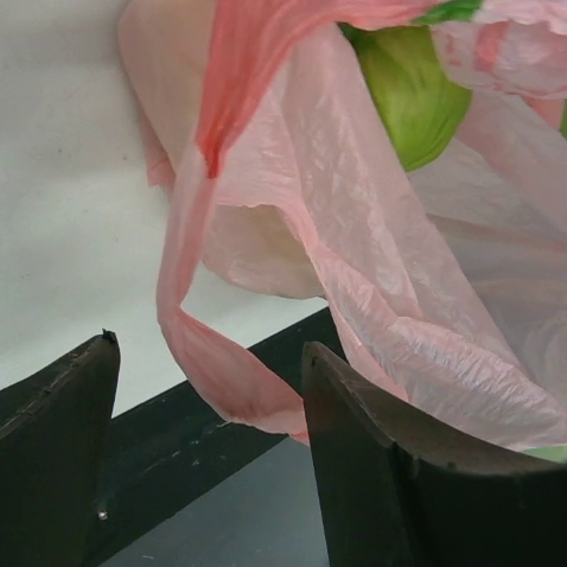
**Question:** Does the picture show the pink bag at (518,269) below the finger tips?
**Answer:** No.

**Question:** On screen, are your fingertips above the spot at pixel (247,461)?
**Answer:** Yes.

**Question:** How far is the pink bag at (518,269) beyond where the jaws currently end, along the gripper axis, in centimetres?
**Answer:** 12.7 cm forward.

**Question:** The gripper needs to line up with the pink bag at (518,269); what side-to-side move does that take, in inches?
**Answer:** My estimate is 7.2 in right.

